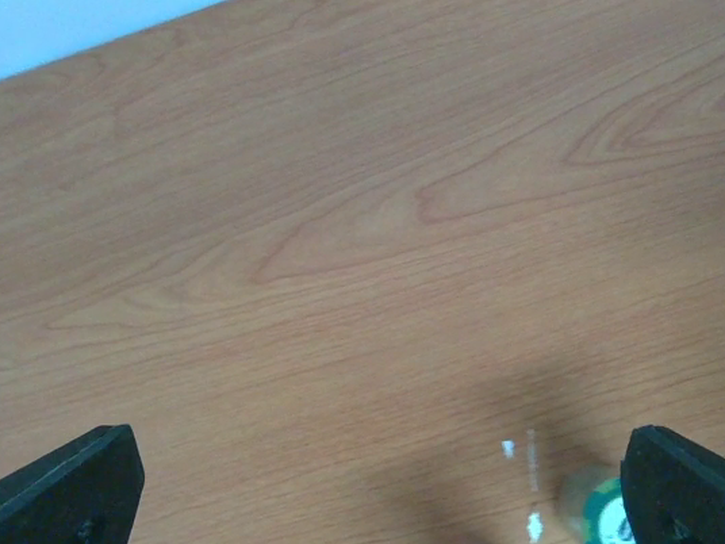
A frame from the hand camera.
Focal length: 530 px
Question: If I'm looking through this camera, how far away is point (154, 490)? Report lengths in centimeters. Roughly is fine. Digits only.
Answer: 29

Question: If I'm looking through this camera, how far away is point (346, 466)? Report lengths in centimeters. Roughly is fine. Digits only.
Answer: 28

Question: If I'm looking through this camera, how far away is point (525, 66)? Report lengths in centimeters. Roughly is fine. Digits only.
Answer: 32

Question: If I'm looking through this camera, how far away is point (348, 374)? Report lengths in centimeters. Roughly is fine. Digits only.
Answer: 29

